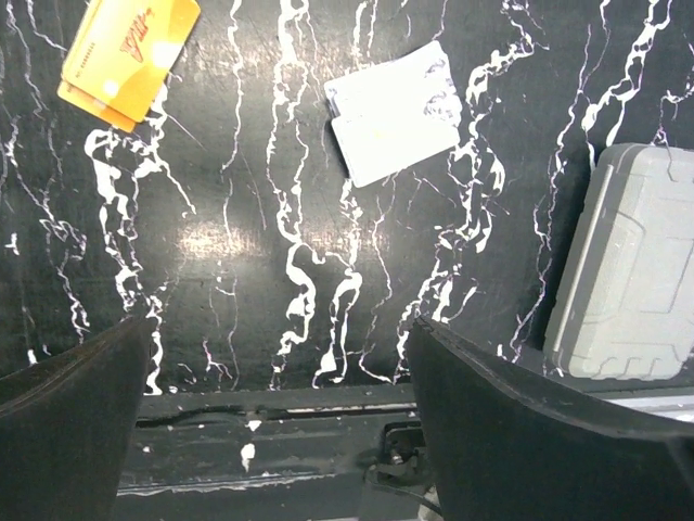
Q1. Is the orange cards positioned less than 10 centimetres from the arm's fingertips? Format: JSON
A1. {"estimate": false}

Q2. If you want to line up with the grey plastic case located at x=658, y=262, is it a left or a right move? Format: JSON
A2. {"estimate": "right"}

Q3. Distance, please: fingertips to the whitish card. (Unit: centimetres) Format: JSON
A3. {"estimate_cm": 24.7}

